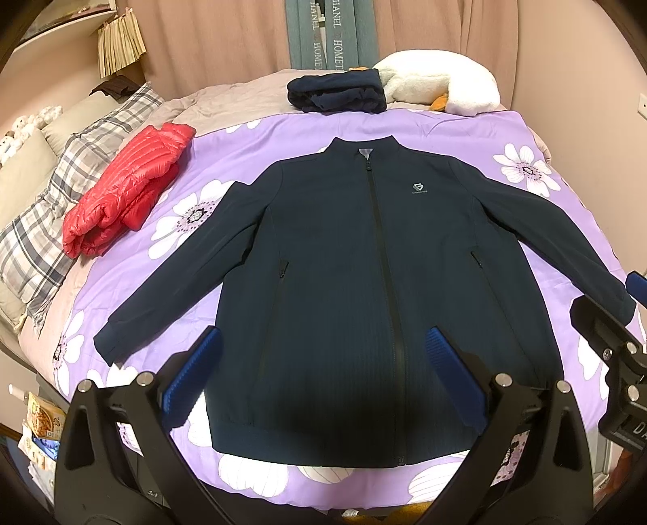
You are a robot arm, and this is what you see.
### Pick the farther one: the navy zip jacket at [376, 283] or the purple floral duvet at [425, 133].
purple floral duvet

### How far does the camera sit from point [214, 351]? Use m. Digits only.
0.097

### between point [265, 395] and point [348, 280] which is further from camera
point [348, 280]

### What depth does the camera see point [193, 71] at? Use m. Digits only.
1.044

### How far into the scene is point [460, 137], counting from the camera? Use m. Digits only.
0.624

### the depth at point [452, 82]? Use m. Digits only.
0.575

